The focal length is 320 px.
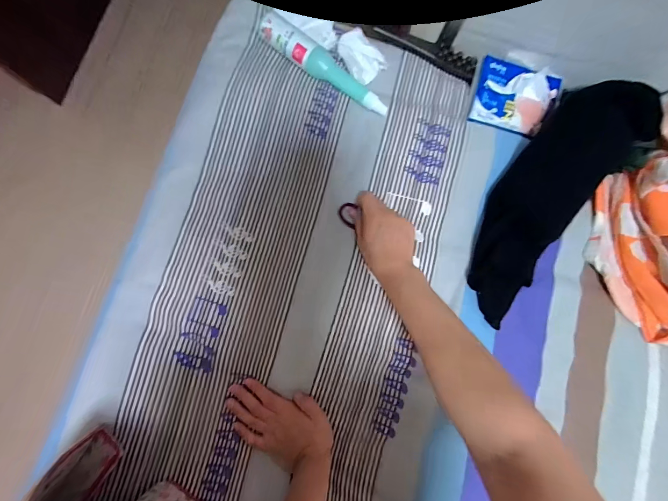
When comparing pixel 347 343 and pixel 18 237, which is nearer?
pixel 347 343

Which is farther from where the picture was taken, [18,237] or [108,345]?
[18,237]

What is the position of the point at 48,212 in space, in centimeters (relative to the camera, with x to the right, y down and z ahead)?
(-101.7, -13.5, 112.9)

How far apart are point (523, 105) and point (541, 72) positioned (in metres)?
0.051

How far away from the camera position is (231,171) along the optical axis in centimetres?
45.1

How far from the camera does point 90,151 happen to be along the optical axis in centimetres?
119.4

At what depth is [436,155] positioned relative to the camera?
470 mm

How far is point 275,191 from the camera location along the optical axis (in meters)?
0.452

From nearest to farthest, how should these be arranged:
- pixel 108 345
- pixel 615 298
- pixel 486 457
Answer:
pixel 486 457
pixel 108 345
pixel 615 298

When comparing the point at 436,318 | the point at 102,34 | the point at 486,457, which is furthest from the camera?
the point at 102,34

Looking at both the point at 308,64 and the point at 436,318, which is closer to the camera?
the point at 436,318

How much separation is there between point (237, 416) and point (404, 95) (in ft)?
1.744

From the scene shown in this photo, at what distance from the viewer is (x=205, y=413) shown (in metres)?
0.432

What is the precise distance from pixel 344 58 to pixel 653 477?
740mm

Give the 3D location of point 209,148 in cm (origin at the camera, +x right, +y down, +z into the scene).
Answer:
(-17.5, -14.4, 44.8)

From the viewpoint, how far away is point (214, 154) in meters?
0.450

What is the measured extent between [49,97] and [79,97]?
0.091 m

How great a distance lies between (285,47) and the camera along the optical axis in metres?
0.469

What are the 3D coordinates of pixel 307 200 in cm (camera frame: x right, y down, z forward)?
(-3.7, -7.2, 45.4)

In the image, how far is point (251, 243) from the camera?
43.9 cm

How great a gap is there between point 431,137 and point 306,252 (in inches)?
9.96

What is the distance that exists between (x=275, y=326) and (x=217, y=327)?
7.7cm

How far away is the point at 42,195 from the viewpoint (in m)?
1.112
